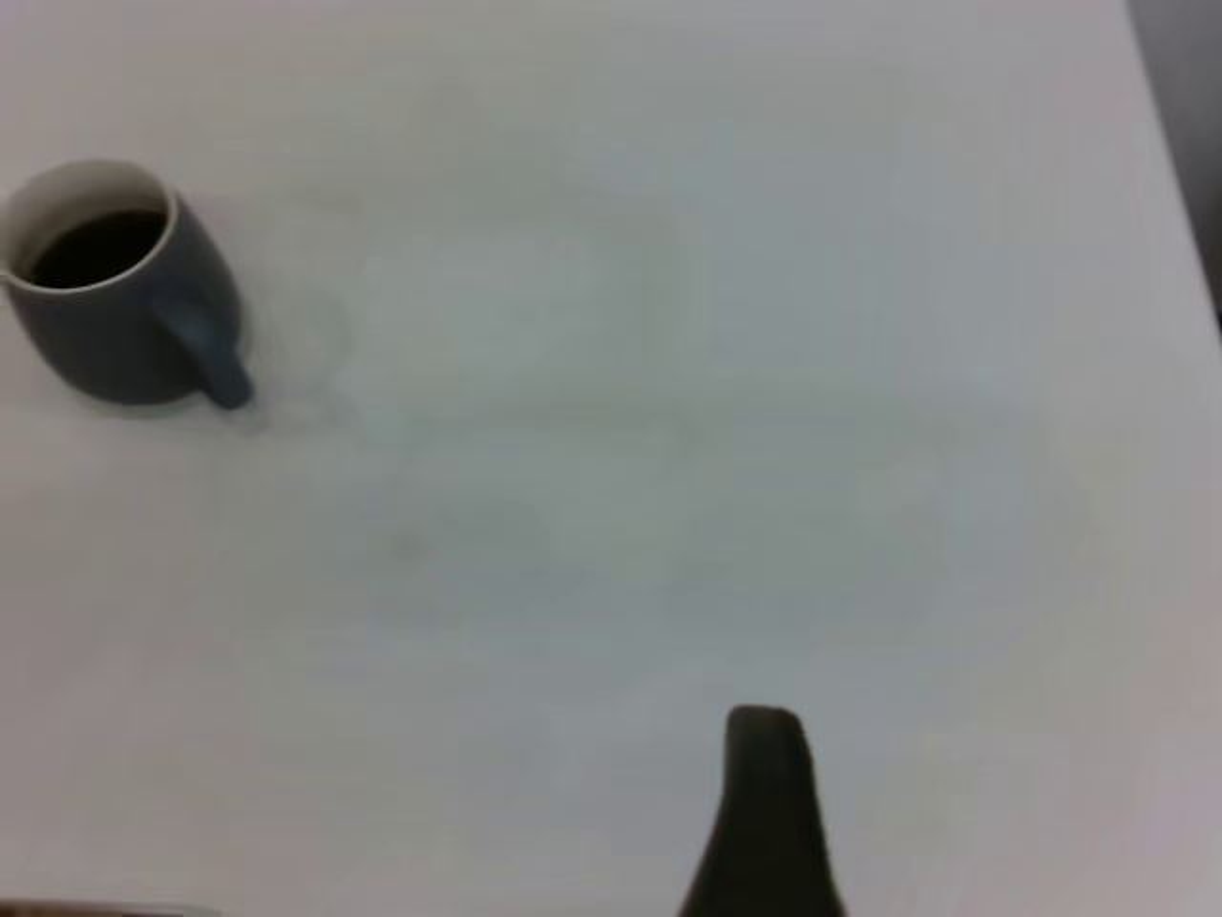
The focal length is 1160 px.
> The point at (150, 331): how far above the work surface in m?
0.053 meters
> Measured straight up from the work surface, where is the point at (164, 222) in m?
0.073 meters
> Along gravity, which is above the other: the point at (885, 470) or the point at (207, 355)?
The point at (207, 355)
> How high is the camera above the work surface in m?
0.473 meters
